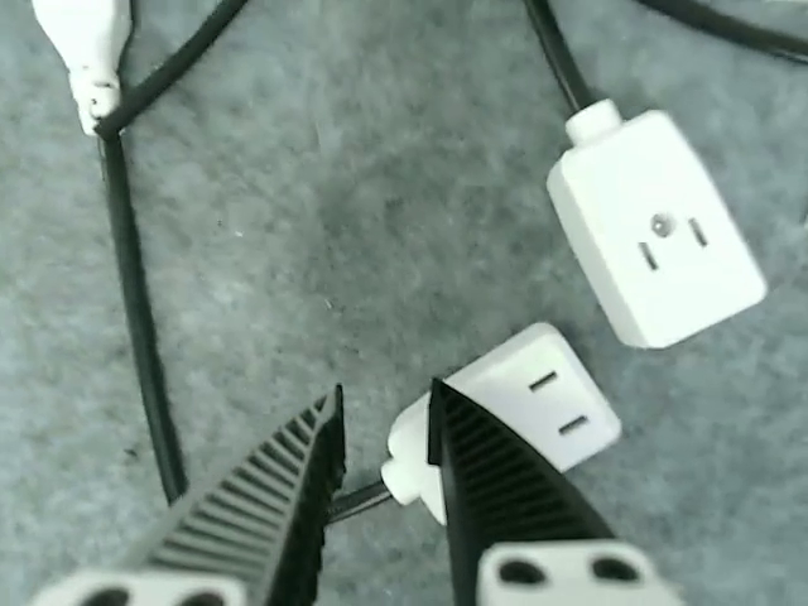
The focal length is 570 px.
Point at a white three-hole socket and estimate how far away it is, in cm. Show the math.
Location: (657, 241)
Endpoints: (587, 107), (702, 328)
Size in the image = sqrt((702 - 587)^2 + (328 - 107)^2) = 249 px
True size: about 5.6 cm
Depth = focal length * true size / size in the image = 570 * 5.6 / 249 = 12.8 cm
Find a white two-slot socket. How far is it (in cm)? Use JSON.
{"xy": [537, 404], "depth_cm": 12.9}
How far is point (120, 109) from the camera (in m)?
0.14
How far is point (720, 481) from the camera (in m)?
0.15
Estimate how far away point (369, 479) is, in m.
0.15
